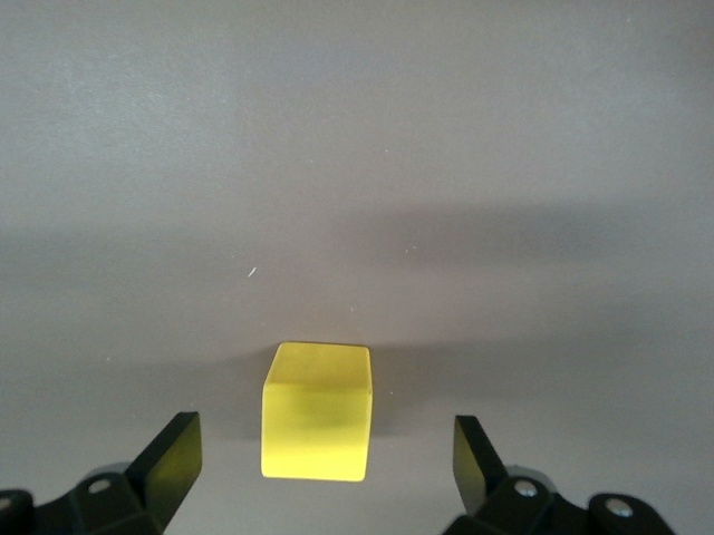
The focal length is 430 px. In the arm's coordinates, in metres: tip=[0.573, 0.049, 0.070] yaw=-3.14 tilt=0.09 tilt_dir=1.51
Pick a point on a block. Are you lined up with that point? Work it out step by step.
Block: at (318, 414)
Where the gripper would land: (336, 381)
Gap right in the picture: about -0.008 m
Gap up in the picture: about -0.013 m
Picture right, in the arm's axes = (cos(yaw), sin(yaw)) = (cos(-3.14), sin(-3.14)) = (-1.000, -0.002)
Picture up, in the arm's axes = (-sin(yaw), cos(yaw)) = (0.002, -1.000)
Move = gap right * picture right + gap up * picture up = -0.008 * (-1.000, -0.002) + (-0.013) * (0.002, -1.000) = (0.008, 0.013) m
Target = tip + move = (0.573, 0.049) + (0.008, 0.013) = (0.581, 0.062) m
Distance to move = sqrt(0.008^2 + 0.013^2) = 0.015 m
Lined up (within 0.02 m)? 0.015 < 0.02, so yes
